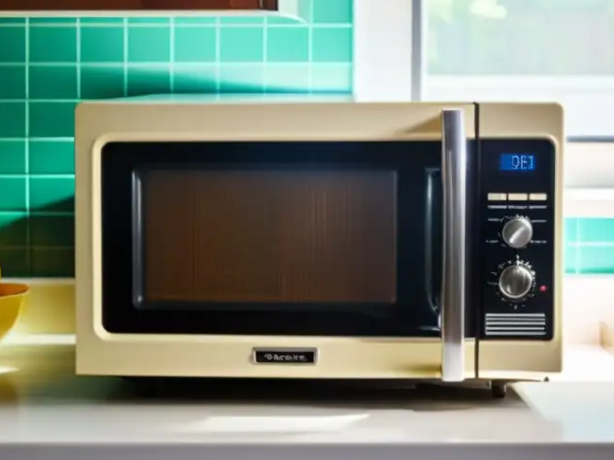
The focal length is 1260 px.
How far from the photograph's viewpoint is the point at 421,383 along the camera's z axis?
60.3 inches

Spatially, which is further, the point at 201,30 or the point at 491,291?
the point at 201,30

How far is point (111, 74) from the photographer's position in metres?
1.89

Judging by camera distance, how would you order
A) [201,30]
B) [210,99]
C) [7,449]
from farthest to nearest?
1. [201,30]
2. [210,99]
3. [7,449]

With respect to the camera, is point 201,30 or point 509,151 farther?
point 201,30

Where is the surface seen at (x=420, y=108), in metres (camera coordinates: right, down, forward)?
(0.13, -0.13, 1.40)

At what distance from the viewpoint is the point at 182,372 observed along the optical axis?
4.74 ft

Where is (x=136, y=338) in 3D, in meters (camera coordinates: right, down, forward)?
(-0.20, 0.12, 1.45)

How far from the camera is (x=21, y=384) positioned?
154 cm

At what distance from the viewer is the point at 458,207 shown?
1.39m

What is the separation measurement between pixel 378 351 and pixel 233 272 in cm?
19

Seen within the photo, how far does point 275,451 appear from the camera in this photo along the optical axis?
1299 mm

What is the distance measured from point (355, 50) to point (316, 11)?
0.08 metres

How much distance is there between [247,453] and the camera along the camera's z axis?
1299 mm

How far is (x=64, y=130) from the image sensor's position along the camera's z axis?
6.22ft

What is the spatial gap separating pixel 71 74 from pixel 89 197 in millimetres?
501

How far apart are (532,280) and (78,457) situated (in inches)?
20.8

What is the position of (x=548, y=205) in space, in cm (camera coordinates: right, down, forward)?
(27, -3, 141)

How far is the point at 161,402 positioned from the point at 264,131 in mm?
335

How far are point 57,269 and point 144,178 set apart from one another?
20.1 inches

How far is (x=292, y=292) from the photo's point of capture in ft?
4.78

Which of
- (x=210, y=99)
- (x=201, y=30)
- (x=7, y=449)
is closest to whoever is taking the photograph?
(x=7, y=449)

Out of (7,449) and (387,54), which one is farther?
(387,54)
